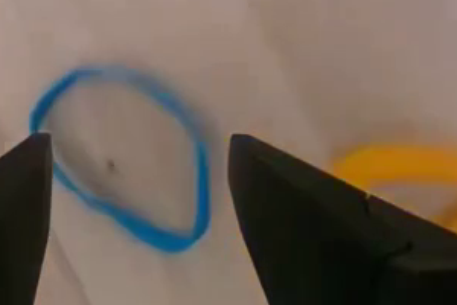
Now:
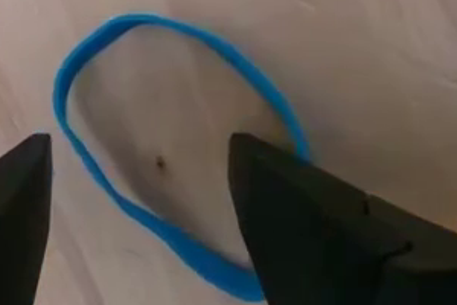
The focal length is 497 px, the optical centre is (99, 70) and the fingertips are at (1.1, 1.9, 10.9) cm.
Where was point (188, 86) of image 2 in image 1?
[129, 118]
